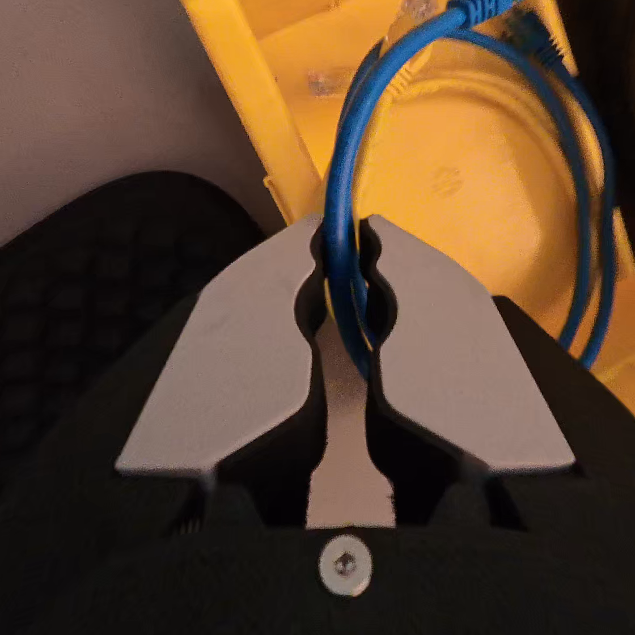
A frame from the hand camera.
* **estimated depth of point 128,321:** 0.200 m
* **depth of point 372,380:** 0.079 m
* **point 622,524 depth (from camera):** 0.060 m
* **point 124,29 camera depth:** 0.177 m
